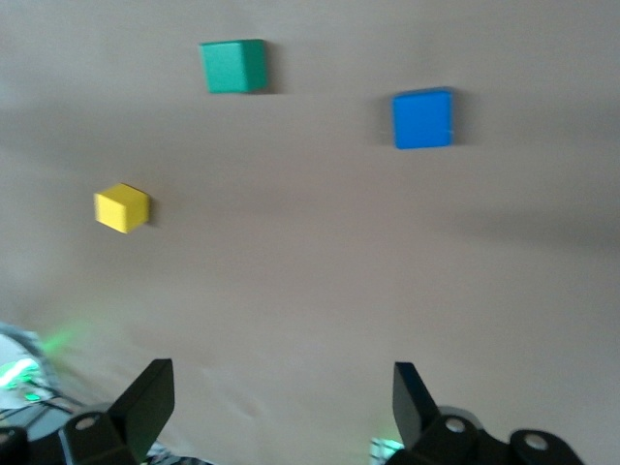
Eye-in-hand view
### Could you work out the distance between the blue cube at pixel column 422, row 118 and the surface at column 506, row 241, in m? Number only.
0.176

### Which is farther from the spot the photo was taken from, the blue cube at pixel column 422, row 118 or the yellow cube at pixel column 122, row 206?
yellow cube

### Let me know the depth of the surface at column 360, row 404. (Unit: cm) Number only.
61.6

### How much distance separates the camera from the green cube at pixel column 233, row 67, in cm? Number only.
38.1

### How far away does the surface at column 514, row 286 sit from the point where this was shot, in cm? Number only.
43.5

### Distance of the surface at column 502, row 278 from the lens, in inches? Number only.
17.2

